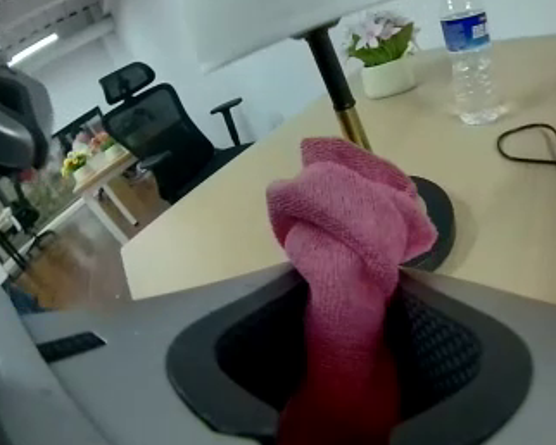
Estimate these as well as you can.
How far away does the surface at (144, 183) sit from the point where this was shot? Reply in plain English.
The camera is 3266 mm from the surface at (144, 183).
How far away does the surface at (361, 197) sit from the point where this was shot? Reply in plain English.
The camera is 92 mm from the surface at (361, 197).
How far away does the surface at (442, 266) sit from the point where this was shot? Reply in plain English.
The camera is 204 mm from the surface at (442, 266).
How far away does the surface at (456, 54) sit from the point where this was shot? Reply in plain English.
The camera is 235 mm from the surface at (456, 54).
How far away does the surface at (306, 273) sit from the point where this was shot? Reply in plain English.
The camera is 92 mm from the surface at (306, 273).
